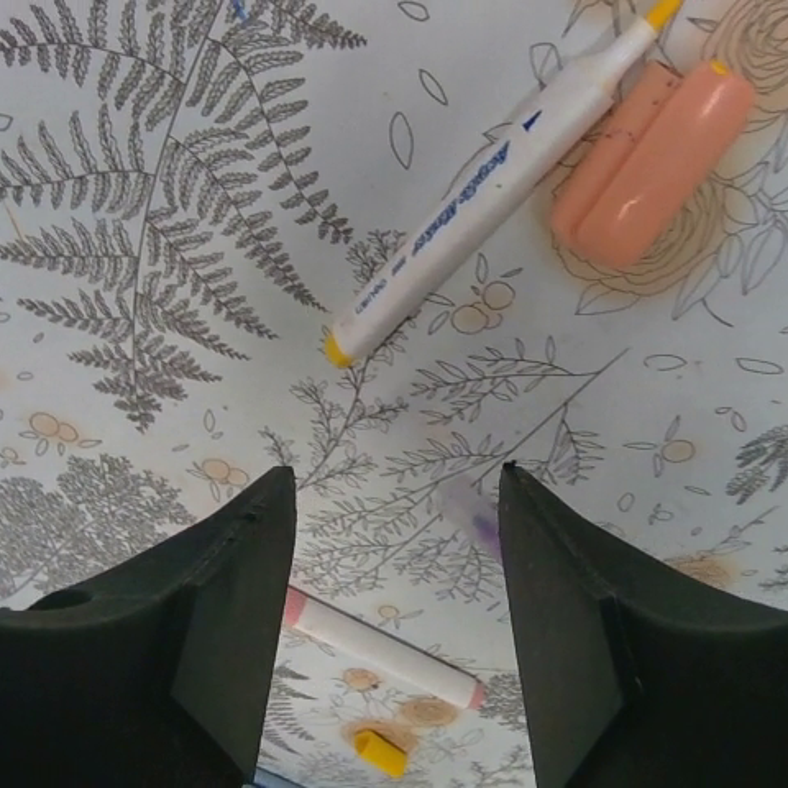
Operator: how much further forward from the gripper tips to the pale white plastic marker pen at pixel (577, 97)
Robot: To be level with the pale white plastic marker pen at pixel (577, 97), the gripper must still advance 51 mm.
Operator: If the jaws kept going straight ahead, would they pass within 30 mm of the pale white plastic marker pen at pixel (577, 97)? Return a boolean.
Robot: false
Operator: what's the side-to-side gap from the fingers to the yellow cap at pixel (376, 751)
Robot: In the left-right direction, the yellow cap at pixel (376, 751) is displaced from the claw by 13 mm to the left.
